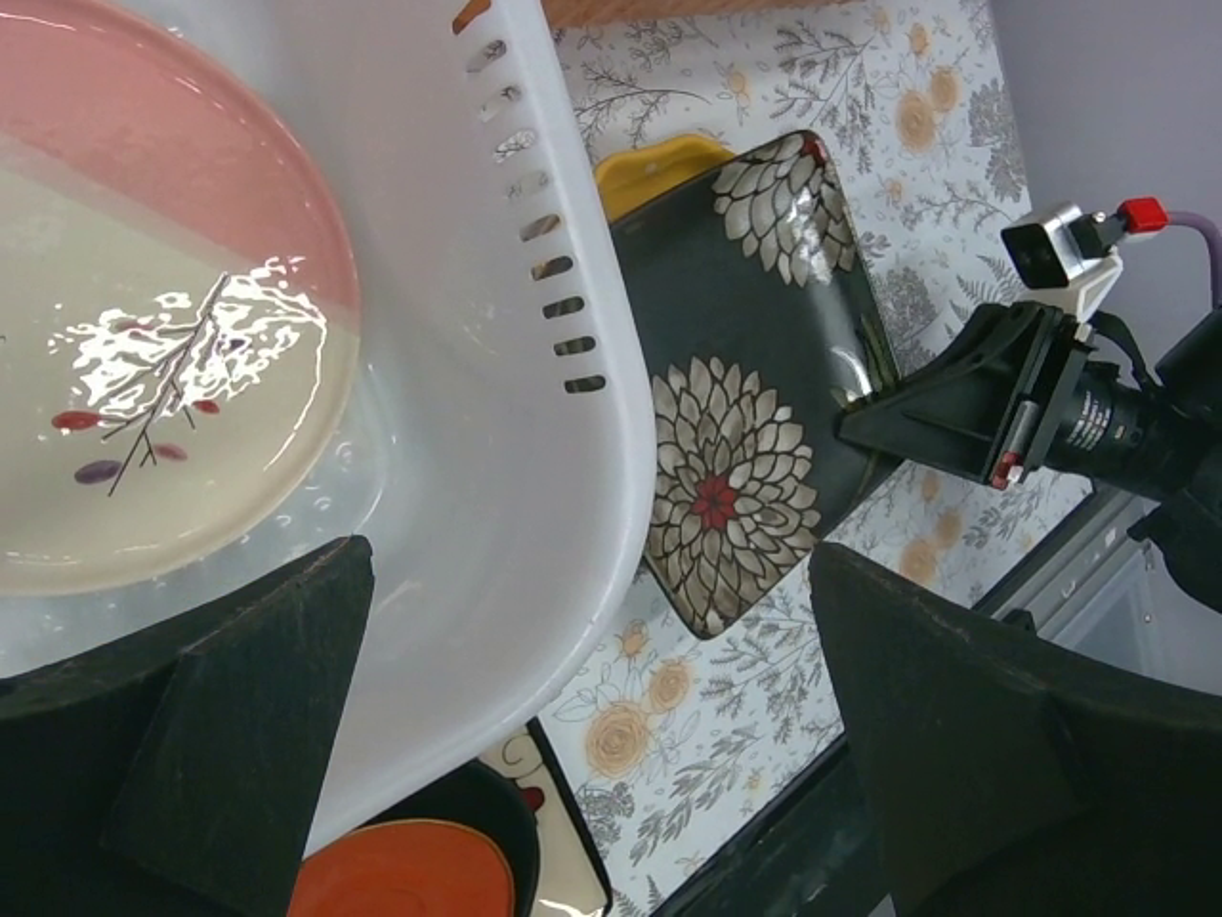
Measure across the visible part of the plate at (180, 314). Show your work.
Real size ≈ 19.6 cm
Edge pixels: (179, 41), (179, 566)
Apparent size = 566 - 41 = 525 px
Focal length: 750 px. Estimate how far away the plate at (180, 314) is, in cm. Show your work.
Depth = focal length · real size / apparent size = 750 · 19.6 / 525 = 28.0 cm
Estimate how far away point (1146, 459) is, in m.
0.395
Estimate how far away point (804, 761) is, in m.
0.480
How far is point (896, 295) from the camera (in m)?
0.500
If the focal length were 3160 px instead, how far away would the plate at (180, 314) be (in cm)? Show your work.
Depth = focal length · real size / apparent size = 3160 · 19.6 / 525 = 118.0 cm
